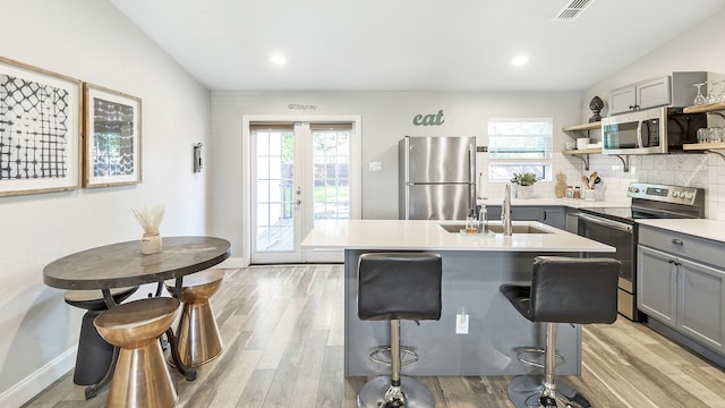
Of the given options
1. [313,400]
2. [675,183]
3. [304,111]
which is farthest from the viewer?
[304,111]

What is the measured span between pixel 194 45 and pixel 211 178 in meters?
1.88

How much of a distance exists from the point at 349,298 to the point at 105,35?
102 inches

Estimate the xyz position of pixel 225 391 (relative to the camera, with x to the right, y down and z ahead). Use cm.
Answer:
(-80, 110, 226)

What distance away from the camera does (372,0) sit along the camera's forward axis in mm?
2865

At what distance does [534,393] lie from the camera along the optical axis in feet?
7.22

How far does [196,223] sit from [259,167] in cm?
114

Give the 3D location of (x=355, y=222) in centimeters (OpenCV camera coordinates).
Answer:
(-6, 15, 309)

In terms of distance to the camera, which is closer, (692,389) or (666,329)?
(692,389)

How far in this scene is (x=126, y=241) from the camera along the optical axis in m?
2.84

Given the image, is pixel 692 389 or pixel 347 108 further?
pixel 347 108

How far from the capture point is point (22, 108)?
6.95ft

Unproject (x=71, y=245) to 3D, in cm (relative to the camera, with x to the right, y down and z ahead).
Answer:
(-188, 27, 250)

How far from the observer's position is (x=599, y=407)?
6.89 ft

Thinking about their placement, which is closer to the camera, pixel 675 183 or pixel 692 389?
pixel 692 389

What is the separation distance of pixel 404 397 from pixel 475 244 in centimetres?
93

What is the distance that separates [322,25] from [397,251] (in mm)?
2151

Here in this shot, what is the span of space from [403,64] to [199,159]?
2597 millimetres

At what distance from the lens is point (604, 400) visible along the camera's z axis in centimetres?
216

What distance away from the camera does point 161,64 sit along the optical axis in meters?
3.69

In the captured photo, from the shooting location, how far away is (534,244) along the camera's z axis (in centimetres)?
219

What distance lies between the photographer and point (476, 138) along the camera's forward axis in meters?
4.94

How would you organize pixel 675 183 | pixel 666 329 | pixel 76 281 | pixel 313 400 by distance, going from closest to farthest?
1. pixel 76 281
2. pixel 313 400
3. pixel 666 329
4. pixel 675 183
